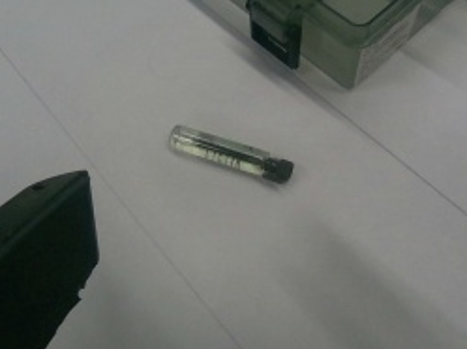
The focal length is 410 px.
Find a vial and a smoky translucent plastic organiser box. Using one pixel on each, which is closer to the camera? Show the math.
Vial: at (233, 154), depth ≈ 16.4 cm
Smoky translucent plastic organiser box: at (362, 8), depth ≈ 19.4 cm
Comparison: 16.4 < 19.4
Closer: vial
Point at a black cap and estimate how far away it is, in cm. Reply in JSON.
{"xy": [278, 167], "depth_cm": 15.8}
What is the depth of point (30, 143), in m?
0.185
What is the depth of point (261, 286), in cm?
14.9
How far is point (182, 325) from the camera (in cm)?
14.7
